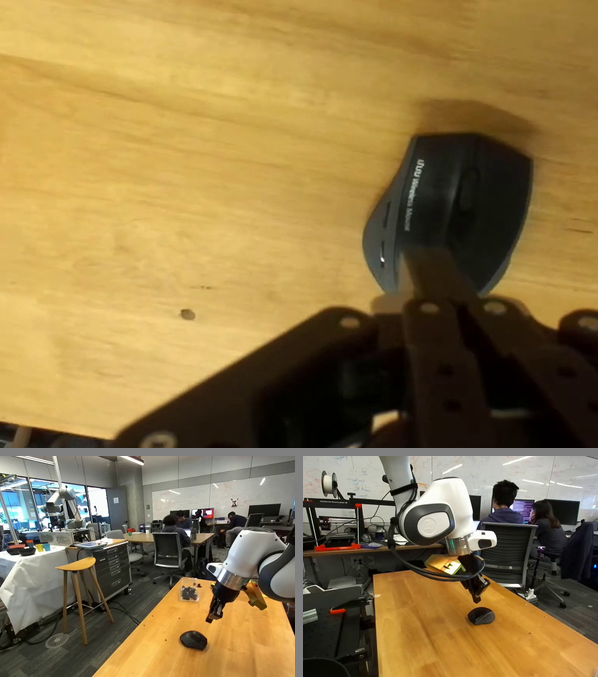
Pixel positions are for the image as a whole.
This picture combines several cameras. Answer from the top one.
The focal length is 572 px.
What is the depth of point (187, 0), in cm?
22.1
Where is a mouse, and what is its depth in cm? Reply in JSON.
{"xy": [498, 200], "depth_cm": 22.8}
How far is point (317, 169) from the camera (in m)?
0.26
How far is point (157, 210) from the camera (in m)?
0.29
